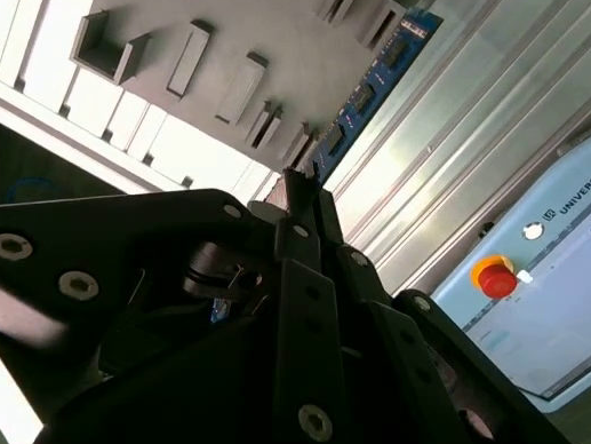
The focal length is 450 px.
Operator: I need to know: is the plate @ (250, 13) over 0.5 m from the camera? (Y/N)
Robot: N
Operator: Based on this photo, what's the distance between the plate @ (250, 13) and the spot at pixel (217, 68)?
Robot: That's roughly 0.048 m.
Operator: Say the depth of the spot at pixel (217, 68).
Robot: It's about 0.355 m away.
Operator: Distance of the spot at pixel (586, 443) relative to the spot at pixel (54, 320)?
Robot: approx 2.545 m
